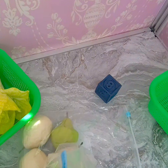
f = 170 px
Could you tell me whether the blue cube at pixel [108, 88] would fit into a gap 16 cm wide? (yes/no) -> yes
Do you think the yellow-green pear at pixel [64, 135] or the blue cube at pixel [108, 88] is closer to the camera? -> the yellow-green pear
